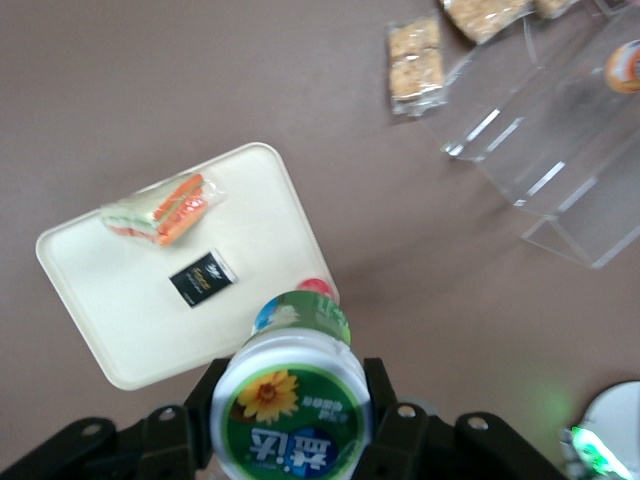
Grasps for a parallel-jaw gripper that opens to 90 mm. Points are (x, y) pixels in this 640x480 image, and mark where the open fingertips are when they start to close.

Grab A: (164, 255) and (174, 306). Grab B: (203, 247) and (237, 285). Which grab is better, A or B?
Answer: B

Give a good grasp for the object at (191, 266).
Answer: [[190, 254], [221, 297]]

